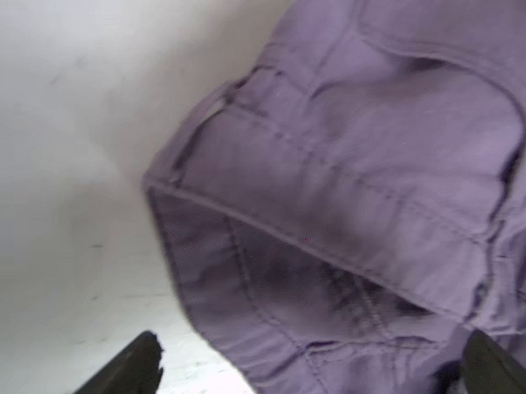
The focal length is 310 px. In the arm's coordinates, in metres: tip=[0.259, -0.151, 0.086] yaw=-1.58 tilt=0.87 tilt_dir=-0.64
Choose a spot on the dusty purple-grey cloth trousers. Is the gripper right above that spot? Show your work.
Dusty purple-grey cloth trousers: at (381, 205)
Where the gripper would land: (236, 307)
Offset right in the image: about 0.031 m
Offset up in the image: about 0.040 m
Image right, in the arm's axes = (cos(yaw), sin(yaw)) = (cos(-1.58), sin(-1.58)) = (-0.009, -1.000)
Image up, in the arm's axes = (-sin(yaw), cos(yaw)) = (1.000, -0.009)
Move = offset right * image right + offset up * image up = 0.031 * (-0.009, -1.000) + 0.040 * (1.000, -0.009) = (0.040, -0.031) m
New position = tip + move = (0.259, -0.151) + (0.040, -0.031) = (0.299, -0.182) m
Length of the move = sqrt(0.040^2 + (-0.031)^2) = 0.051 m
Lined up (within 0.02 m)? 0.051 >= 0.02, so no
